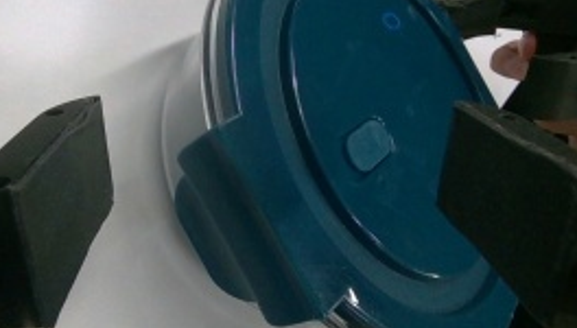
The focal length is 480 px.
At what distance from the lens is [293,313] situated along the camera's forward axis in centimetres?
11.2

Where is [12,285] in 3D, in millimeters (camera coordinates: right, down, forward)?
(-44, 19, 72)

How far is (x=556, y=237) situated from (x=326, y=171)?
5.6 cm

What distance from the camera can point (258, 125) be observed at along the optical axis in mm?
113

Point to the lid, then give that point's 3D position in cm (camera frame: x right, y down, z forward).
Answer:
(348,116), at (1.7, -1.4, 14.0)

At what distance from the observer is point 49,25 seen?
154 millimetres

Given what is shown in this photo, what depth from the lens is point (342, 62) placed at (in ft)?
0.48

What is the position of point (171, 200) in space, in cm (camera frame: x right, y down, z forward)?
(-4.2, 1.3, 16.8)

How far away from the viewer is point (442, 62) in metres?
0.20

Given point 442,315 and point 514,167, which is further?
point 442,315

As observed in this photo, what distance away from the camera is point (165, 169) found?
16.8 cm

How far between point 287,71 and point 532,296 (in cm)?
7.6

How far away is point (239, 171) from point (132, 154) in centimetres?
7.1

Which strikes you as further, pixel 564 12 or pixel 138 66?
pixel 564 12

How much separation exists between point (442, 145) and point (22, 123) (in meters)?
0.14

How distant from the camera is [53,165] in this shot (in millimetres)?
79

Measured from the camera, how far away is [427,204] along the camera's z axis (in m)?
0.15

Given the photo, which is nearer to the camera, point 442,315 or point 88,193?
point 88,193
